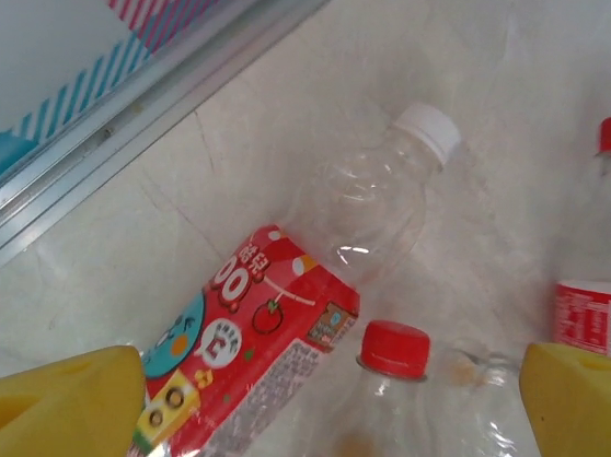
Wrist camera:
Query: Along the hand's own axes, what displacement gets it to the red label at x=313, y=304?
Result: left by 6 millimeters, down by 34 millimeters, forward by 63 millimeters
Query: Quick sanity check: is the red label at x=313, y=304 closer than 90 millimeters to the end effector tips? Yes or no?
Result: yes
